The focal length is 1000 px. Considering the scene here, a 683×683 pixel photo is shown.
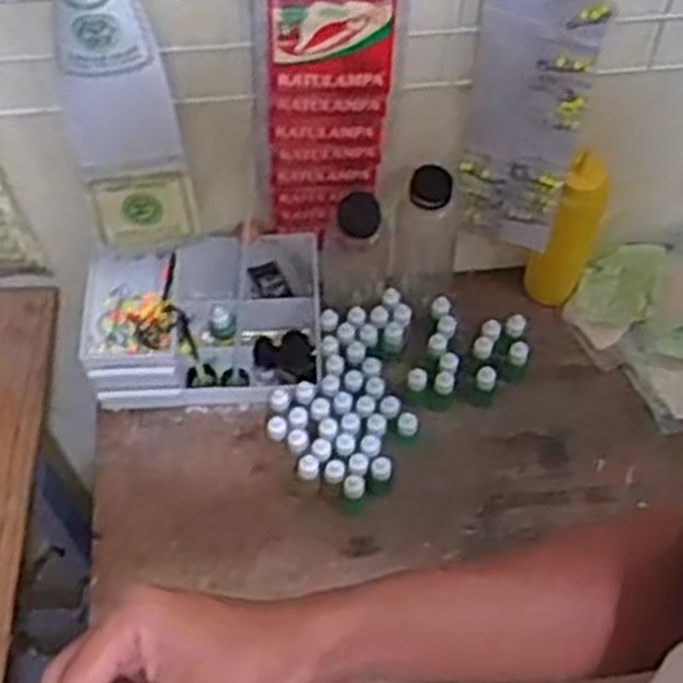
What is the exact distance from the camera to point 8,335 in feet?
3.149

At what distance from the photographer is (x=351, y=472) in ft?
3.042

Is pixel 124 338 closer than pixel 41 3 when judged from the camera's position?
No

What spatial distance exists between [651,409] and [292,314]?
1.231 feet

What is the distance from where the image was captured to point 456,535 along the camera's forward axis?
942 mm

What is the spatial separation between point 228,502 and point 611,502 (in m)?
0.371

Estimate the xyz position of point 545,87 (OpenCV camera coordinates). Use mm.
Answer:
(167, -208, 822)

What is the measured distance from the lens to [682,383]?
39.50 inches

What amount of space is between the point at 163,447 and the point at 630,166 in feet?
1.728

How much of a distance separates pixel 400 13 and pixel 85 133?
28.4 centimetres

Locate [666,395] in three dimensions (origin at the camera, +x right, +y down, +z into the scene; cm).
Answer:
(32.9, 5.5, 100.2)

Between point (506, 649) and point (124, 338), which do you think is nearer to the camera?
point (506, 649)

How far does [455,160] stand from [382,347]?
0.661 feet

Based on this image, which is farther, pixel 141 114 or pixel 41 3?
pixel 141 114

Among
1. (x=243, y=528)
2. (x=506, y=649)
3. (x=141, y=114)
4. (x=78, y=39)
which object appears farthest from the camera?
(x=243, y=528)

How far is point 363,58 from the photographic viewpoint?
790 millimetres

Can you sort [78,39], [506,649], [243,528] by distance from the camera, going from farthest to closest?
1. [243,528]
2. [78,39]
3. [506,649]

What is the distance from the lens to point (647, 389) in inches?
39.61

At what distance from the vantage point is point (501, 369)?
1023 millimetres

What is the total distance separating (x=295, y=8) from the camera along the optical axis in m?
0.756

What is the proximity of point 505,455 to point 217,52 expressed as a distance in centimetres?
46.8

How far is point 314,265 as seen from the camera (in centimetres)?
103.2

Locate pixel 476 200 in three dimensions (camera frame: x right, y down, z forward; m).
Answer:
(0.129, -0.135, 0.958)
